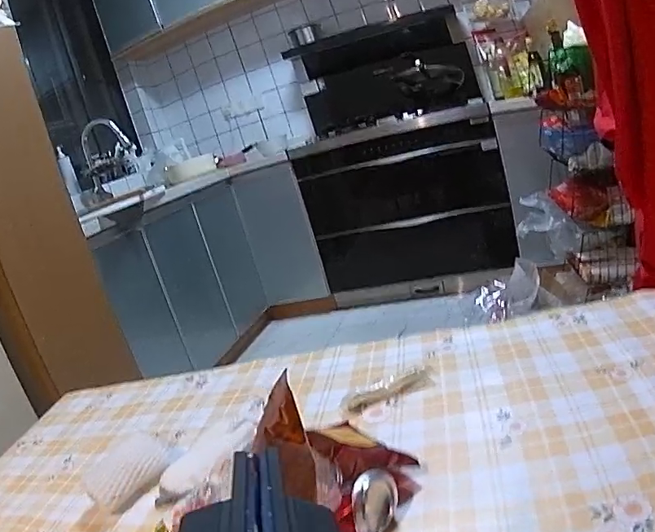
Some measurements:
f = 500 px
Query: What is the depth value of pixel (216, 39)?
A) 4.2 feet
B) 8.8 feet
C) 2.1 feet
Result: B
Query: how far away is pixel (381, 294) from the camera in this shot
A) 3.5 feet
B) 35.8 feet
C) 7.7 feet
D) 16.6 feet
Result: C
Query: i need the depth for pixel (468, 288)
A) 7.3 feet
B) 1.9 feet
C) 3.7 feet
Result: A
